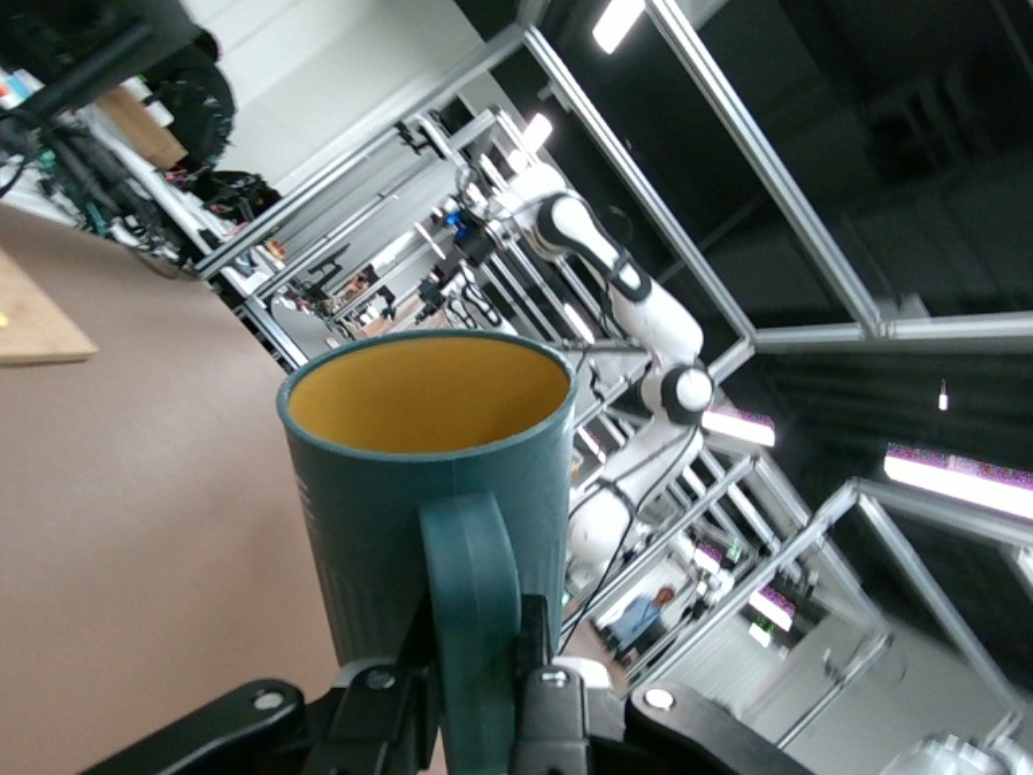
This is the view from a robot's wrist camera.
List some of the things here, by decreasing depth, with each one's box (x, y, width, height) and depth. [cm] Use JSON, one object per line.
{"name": "metal frame", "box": [197, 24, 326, 255], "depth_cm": 179.4}
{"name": "black monitor", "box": [0, 0, 200, 119], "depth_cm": 111.8}
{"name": "wooden board", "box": [0, 249, 97, 116], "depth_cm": 66.5}

